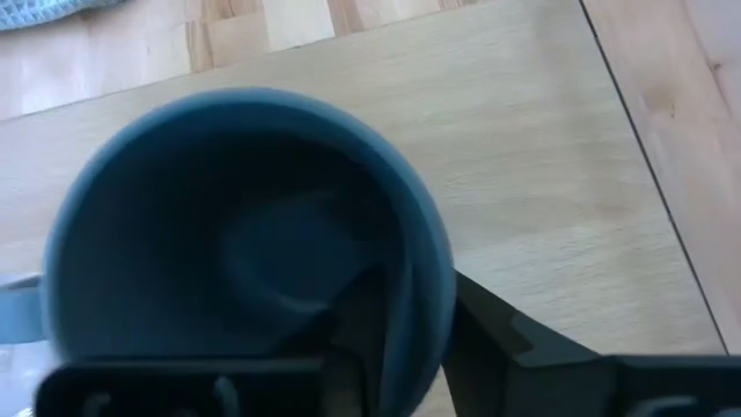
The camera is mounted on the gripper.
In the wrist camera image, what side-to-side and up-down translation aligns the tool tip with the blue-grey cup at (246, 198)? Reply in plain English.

Just 0.056 m to the left and 0.014 m up.

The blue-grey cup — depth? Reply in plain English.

Its depth is about 0.134 m.

